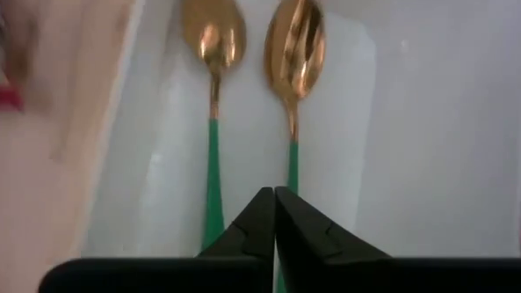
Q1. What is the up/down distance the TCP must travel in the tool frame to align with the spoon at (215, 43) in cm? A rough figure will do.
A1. 6 up

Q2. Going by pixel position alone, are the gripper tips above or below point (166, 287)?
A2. above

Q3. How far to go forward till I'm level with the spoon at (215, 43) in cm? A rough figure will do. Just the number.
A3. 5

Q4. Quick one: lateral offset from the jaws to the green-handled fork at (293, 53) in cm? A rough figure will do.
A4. 1 to the right

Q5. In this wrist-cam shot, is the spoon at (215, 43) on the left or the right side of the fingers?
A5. left

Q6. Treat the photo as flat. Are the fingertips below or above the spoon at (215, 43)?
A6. below

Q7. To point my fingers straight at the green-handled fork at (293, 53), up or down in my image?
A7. up

